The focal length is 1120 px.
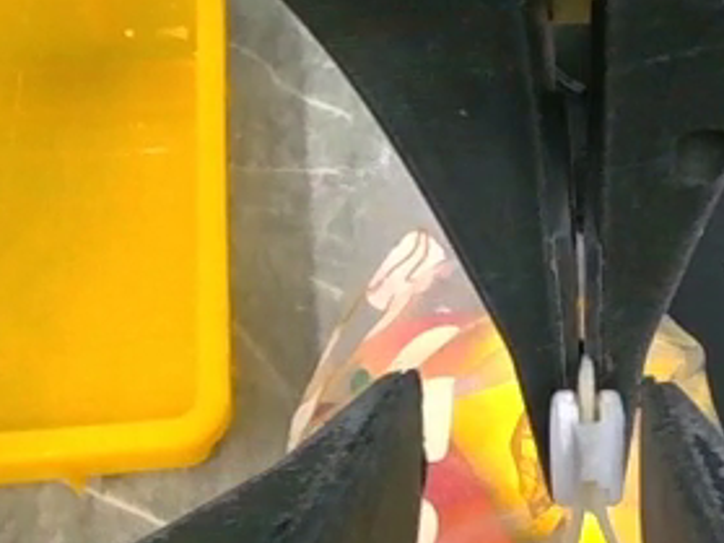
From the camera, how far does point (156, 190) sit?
0.553 metres

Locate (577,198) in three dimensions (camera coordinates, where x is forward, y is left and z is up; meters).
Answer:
(0.143, -0.028, 0.009)

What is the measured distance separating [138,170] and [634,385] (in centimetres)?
43.1

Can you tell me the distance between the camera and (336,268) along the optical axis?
532 mm

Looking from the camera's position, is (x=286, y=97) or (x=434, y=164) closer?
(x=434, y=164)

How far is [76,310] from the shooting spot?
52.3 centimetres

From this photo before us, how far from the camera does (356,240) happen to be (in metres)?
0.539

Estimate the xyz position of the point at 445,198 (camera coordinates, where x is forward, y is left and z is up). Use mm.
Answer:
(135, -10, 9)

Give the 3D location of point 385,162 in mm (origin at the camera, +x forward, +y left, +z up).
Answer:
(562, -14, 54)

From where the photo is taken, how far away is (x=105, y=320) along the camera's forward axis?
520 mm

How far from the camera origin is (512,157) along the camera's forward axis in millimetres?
126

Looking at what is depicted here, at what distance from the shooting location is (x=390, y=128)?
0.409 feet

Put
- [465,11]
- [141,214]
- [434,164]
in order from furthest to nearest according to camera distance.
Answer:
[141,214] > [434,164] > [465,11]

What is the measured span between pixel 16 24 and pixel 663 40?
508 millimetres

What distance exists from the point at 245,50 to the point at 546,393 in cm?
46.3

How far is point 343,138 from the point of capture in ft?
1.865

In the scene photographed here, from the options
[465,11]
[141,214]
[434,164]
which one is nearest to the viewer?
[465,11]

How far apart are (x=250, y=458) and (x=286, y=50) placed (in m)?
0.221

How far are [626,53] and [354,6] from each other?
0.027 metres

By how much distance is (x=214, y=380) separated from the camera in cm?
43.8

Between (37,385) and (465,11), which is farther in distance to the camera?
(37,385)

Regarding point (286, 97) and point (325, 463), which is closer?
point (325, 463)

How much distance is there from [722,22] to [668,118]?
0.018 m
